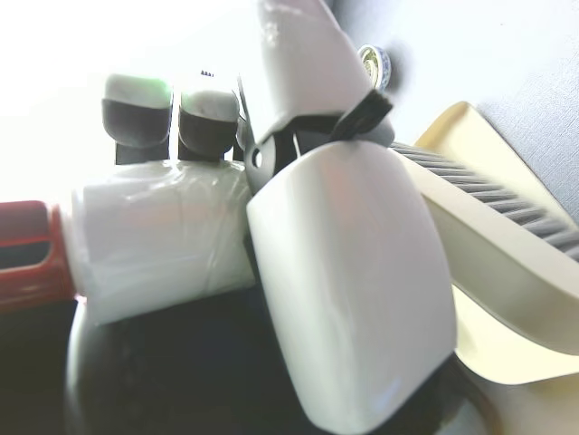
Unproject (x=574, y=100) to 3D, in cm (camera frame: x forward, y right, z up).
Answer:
(13.8, 14.6, 6.9)

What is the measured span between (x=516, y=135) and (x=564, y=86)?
0.110 ft

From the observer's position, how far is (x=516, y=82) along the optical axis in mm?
162

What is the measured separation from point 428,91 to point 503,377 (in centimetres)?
22.9

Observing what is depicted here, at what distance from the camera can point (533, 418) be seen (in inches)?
7.97

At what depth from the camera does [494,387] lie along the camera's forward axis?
22.9 centimetres

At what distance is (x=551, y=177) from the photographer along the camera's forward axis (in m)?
0.154

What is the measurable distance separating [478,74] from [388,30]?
0.328ft

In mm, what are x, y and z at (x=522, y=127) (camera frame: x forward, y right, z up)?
(164, 138, 63)

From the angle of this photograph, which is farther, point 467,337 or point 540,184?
point 467,337

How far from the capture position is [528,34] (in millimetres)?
149

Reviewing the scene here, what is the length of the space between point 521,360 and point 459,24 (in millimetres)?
237

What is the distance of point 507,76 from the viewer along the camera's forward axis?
165mm

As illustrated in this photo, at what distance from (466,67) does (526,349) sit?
0.199 meters

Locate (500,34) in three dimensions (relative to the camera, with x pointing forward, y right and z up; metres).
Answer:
(0.163, 0.126, 0.119)

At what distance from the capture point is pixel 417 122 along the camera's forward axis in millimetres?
238

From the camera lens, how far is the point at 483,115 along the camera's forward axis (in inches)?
7.29

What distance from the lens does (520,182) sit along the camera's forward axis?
16.6cm

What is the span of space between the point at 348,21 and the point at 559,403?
369 mm
